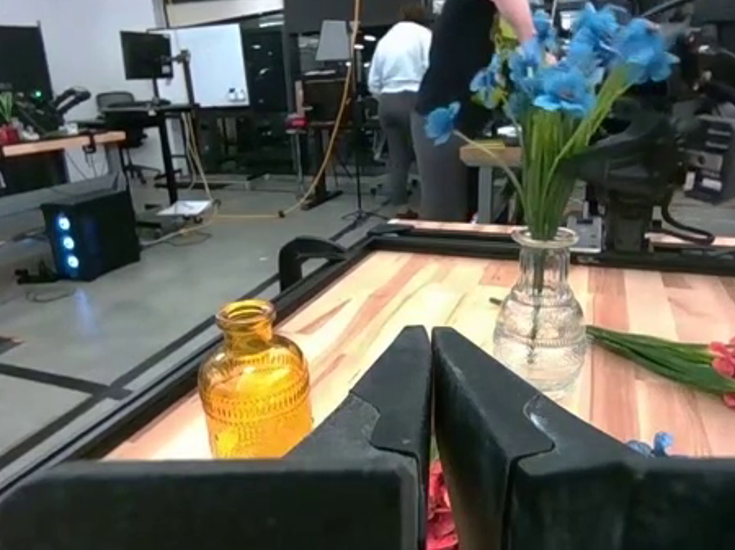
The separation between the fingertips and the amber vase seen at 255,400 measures 0.206 metres.
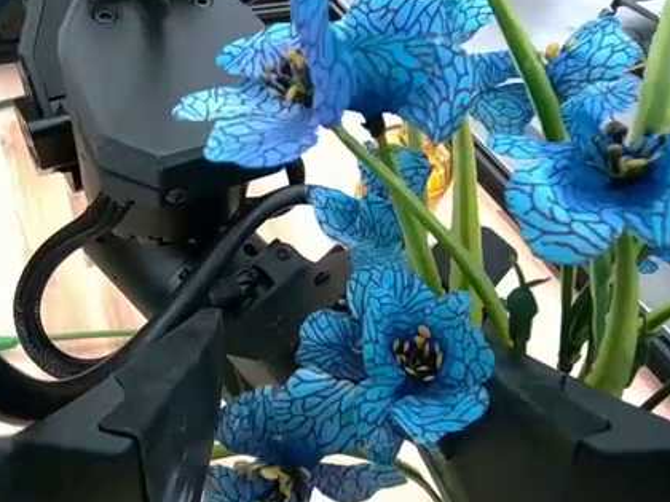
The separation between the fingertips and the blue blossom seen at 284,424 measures 0.020 metres.
